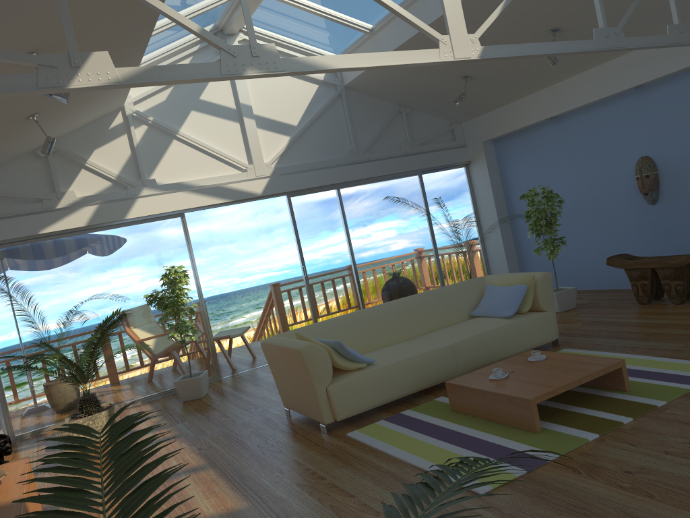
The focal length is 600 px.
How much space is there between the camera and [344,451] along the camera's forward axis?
3.74 meters

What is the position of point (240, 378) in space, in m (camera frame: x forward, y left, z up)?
(6.75, 1.18, -1.34)

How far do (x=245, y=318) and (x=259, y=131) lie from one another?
7.18m

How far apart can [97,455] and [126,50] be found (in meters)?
3.30

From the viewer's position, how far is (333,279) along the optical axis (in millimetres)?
7658

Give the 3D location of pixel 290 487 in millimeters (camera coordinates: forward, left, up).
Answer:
(3354, 304, -1284)

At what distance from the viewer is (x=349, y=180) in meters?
7.77

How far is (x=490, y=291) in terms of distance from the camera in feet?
17.7

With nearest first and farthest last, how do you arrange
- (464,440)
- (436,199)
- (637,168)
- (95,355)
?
(464,440), (95,355), (637,168), (436,199)

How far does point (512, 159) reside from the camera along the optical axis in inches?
325

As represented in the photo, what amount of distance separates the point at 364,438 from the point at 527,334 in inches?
71.9

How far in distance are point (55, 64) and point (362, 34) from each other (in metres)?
5.01

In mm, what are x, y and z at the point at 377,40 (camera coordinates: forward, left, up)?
(6989, -382, 2549)

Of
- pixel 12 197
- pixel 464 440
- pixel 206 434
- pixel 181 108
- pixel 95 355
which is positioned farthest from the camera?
pixel 181 108

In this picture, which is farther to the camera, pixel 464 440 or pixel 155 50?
pixel 155 50

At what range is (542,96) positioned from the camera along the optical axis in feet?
24.0

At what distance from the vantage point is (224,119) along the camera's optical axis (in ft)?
23.6

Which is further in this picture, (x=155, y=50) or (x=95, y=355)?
(x=155, y=50)

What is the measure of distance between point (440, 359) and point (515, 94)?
436 centimetres

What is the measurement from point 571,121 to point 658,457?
17.5ft

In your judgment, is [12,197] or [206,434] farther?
[12,197]

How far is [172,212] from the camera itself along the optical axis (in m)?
6.78

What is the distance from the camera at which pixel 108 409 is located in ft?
17.7
